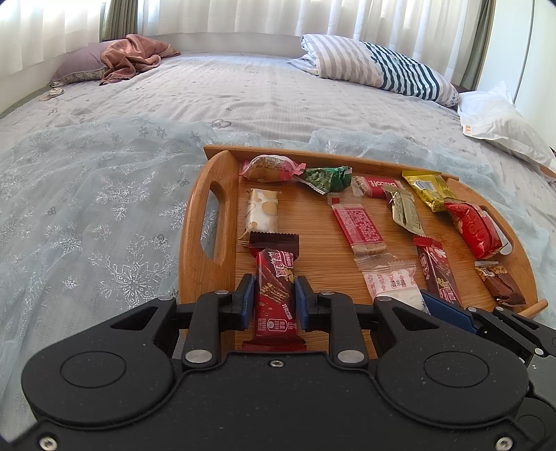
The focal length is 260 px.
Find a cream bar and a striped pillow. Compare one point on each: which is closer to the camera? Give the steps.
Cream bar: at (262, 210), depth ≈ 21.6 cm
Striped pillow: at (375, 69), depth ≈ 97.8 cm
Comparison: 21.6 < 97.8
Answer: cream bar
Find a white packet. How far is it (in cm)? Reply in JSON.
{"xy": [396, 288], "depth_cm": 16.8}
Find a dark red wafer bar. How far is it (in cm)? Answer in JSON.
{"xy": [275, 274], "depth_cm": 15.6}
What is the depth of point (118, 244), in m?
0.186
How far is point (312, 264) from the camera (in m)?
0.198
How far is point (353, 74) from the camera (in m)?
0.960
